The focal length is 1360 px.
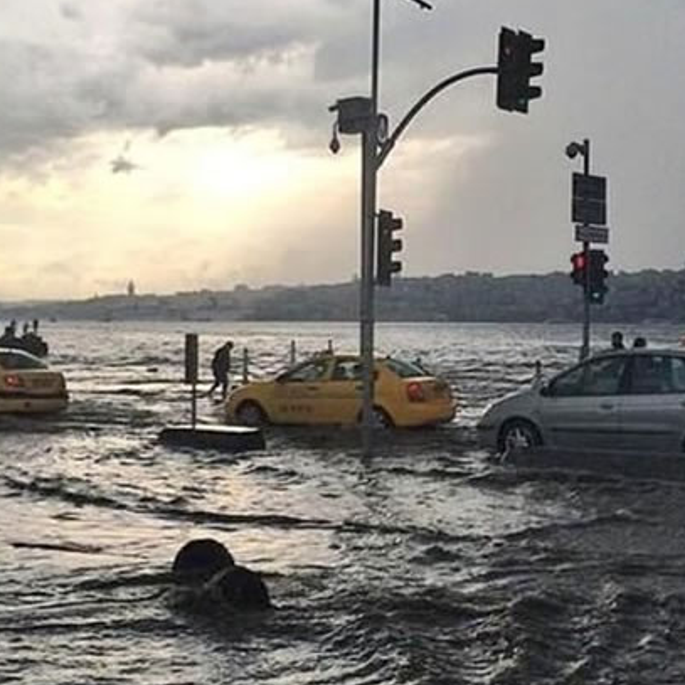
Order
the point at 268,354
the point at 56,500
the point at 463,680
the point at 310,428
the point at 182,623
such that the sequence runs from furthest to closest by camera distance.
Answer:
1. the point at 268,354
2. the point at 310,428
3. the point at 56,500
4. the point at 182,623
5. the point at 463,680

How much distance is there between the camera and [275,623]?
8550mm

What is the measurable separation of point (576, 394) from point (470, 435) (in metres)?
4.92

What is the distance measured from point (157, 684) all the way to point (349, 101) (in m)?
13.5

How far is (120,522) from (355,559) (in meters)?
2.98

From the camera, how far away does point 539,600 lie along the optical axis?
30.6 ft

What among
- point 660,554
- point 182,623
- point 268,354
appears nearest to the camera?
point 182,623

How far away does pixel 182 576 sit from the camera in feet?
31.9

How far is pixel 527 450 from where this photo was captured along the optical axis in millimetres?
17477

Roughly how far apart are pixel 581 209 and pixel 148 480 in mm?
10932

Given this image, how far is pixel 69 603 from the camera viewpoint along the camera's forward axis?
30.0 feet

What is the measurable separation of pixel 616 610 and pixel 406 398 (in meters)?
13.9

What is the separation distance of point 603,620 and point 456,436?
13.6 m

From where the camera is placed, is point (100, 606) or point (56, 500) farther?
point (56, 500)

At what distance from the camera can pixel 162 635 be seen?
8.20 m

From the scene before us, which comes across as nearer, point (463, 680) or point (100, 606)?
point (463, 680)

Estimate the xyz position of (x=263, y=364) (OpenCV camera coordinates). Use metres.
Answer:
(-3.70, 1.02, 63.89)

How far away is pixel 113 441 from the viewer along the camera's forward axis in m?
22.0

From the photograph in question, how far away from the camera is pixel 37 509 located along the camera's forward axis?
45.7ft

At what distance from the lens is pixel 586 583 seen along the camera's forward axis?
32.9 feet

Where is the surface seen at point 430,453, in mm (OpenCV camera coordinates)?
(1261, 1599, 19751)

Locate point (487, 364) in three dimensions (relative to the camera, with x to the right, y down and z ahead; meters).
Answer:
(6.89, 1.04, 65.04)

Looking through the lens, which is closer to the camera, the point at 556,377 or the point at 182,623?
the point at 182,623
